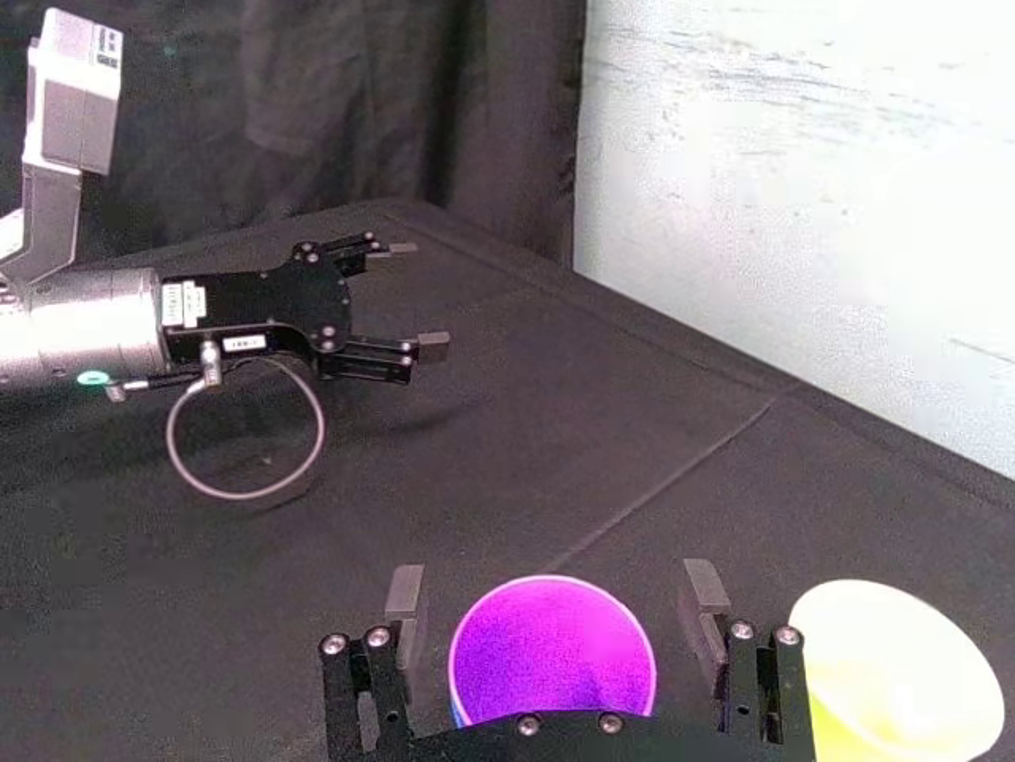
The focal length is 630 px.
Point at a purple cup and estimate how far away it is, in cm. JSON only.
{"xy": [554, 651], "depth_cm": 23.4}
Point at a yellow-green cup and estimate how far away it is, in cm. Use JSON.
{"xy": [896, 675], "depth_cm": 23.3}
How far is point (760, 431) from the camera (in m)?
0.433
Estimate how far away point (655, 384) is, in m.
0.478
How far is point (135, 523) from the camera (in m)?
0.357
